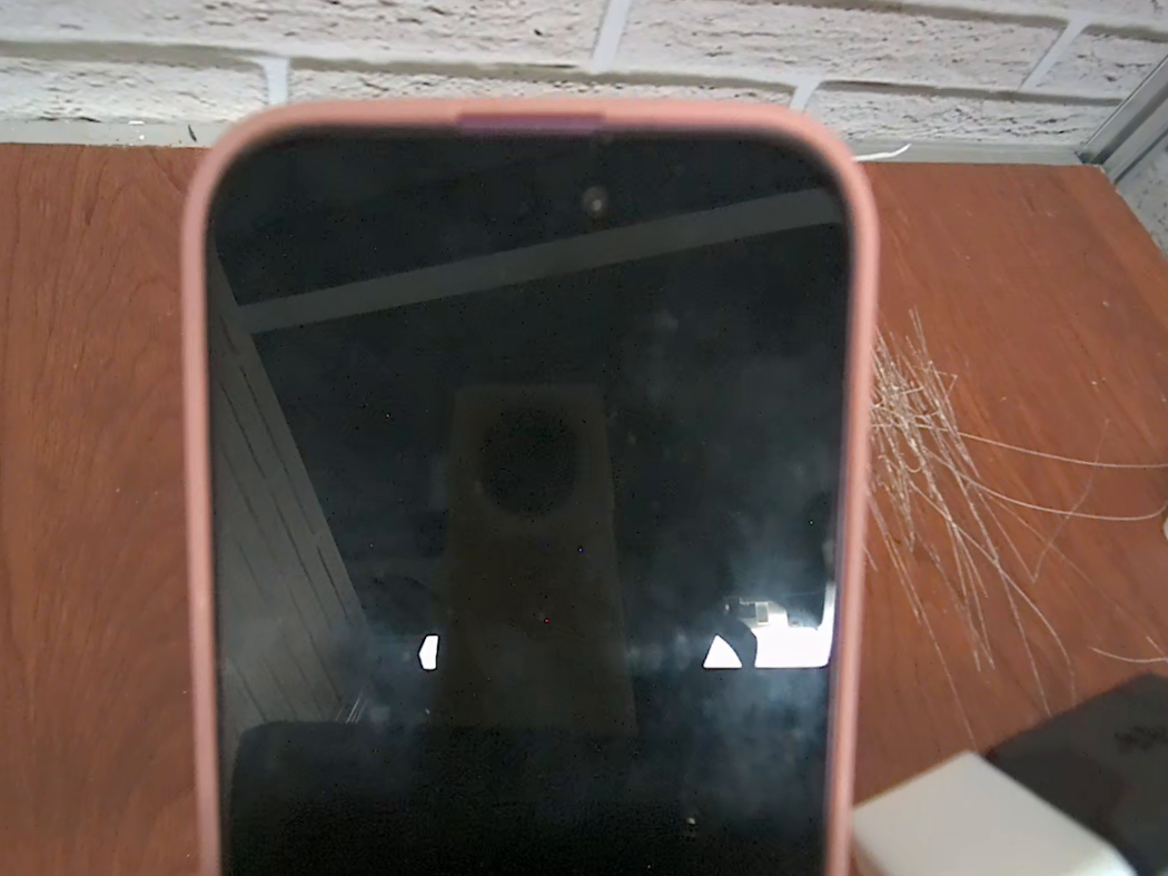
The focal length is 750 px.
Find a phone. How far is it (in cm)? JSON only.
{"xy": [532, 318], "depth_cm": 8.1}
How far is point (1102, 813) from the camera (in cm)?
8.4
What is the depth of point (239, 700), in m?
0.09
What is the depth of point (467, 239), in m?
0.08
